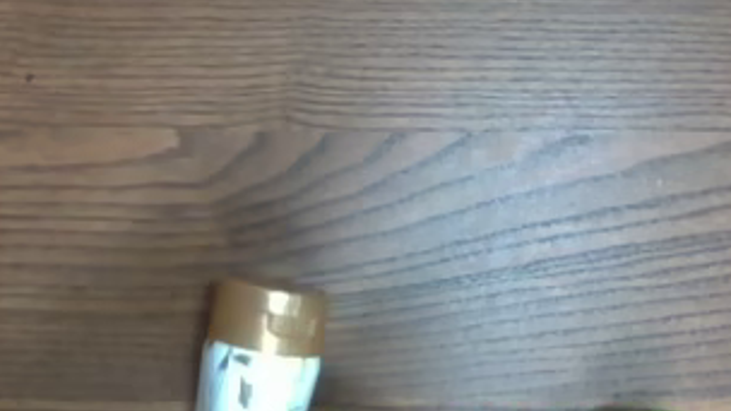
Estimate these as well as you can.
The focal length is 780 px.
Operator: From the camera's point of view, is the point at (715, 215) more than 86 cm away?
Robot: No
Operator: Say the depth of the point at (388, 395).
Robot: About 34.8 cm from the camera.
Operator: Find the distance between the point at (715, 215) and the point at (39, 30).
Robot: Around 32.1 cm, point to point.
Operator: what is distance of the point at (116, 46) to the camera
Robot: Looks like 35.9 cm.
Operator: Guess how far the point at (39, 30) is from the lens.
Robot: Depth: 36.0 cm.
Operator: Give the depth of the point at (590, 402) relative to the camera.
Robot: It's 34.8 cm away.
